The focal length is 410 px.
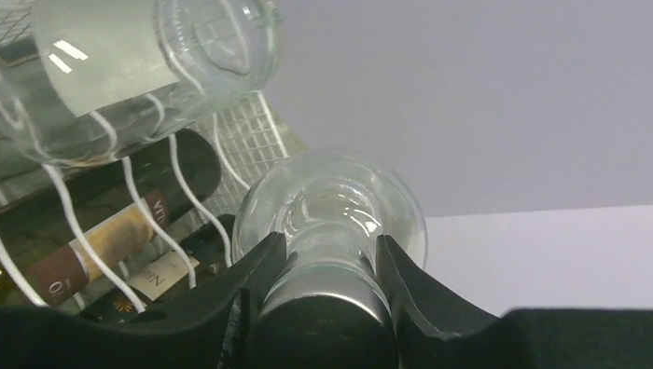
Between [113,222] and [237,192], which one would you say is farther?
[237,192]

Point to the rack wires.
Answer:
[256,141]

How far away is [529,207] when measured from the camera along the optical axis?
584 mm

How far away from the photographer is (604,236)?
0.514m

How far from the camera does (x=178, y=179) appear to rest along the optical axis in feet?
1.103

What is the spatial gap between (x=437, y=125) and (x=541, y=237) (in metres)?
0.233

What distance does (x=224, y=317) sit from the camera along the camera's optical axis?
0.075 m

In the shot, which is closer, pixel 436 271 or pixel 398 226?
pixel 398 226

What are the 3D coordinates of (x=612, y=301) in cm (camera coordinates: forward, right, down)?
(46.8, 34.8, 14.2)

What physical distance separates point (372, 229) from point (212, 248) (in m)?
0.236

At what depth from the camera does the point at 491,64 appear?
409 millimetres

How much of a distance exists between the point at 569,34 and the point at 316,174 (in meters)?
0.317

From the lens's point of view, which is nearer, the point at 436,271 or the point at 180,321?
the point at 180,321

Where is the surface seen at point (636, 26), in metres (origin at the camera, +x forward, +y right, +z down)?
(0.337, 0.270, -0.138)

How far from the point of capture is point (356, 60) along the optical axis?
452mm

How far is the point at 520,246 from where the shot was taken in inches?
22.45

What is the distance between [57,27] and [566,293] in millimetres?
577

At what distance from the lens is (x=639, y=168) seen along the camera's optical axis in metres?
0.464

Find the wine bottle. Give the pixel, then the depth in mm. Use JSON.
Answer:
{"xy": [331, 203], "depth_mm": 175}
